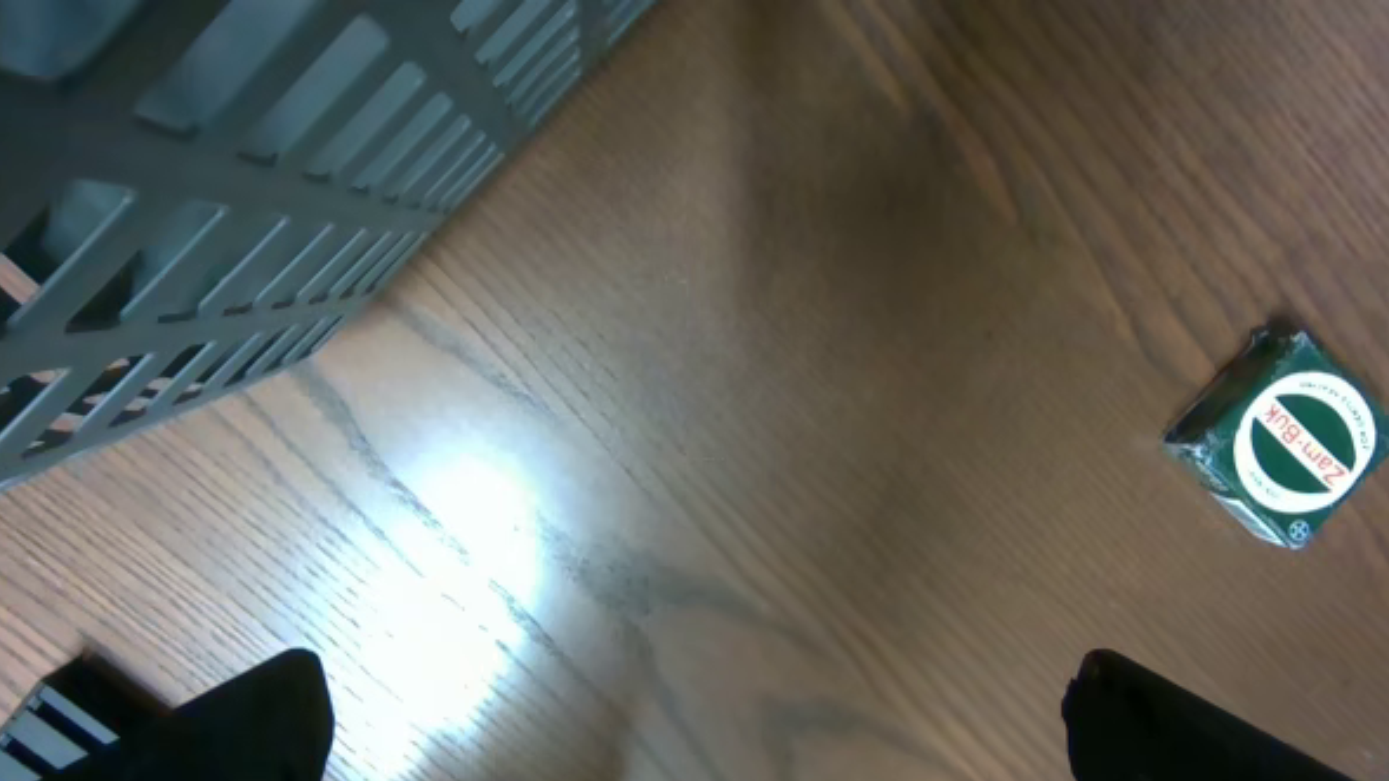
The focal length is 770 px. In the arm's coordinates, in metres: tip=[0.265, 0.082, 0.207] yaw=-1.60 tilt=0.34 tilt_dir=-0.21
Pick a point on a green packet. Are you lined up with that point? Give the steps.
Green packet: pixel (1281, 437)
Where the gripper would land: (654, 446)
Offset right in the image ≈ 0.249 m
Offset up in the image ≈ 0.008 m
Image right, in the arm's axes = (cos(yaw), sin(yaw)) = (cos(-1.60), sin(-1.60)) = (-0.029, -1.000)
Image up, in the arm's axes = (-sin(yaw), cos(yaw)) = (1.000, -0.029)
Move = offset right · image right + offset up · image up = 0.249 · (-0.029, -1.000) + 0.008 · (1.000, -0.029) = (0.001, -0.249) m
New position = tip + move = (0.265, 0.082) + (0.001, -0.249) = (0.266, -0.167) m
Distance to move = √(0.001² + (-0.249)²) = 0.249 m
Lined up (within 0.02 m)? 0.249 ≥ 0.02, so no
